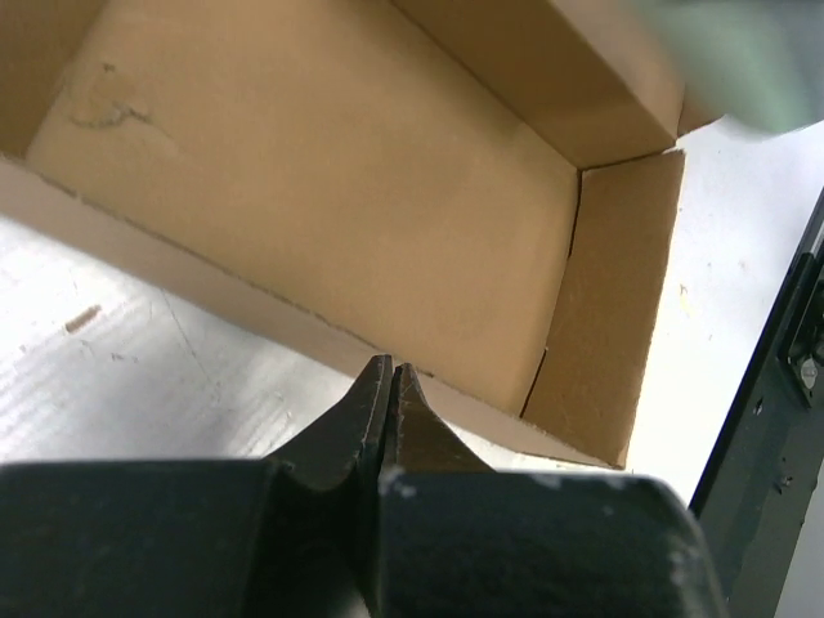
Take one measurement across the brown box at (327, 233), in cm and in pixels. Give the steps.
Actual span ~ 27.4 cm
Edge pixels: (44, 233), (670, 233)
Apparent span = 670 - 44 = 626 px
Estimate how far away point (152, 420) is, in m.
0.183
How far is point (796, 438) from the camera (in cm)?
44.9
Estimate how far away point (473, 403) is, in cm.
19.3
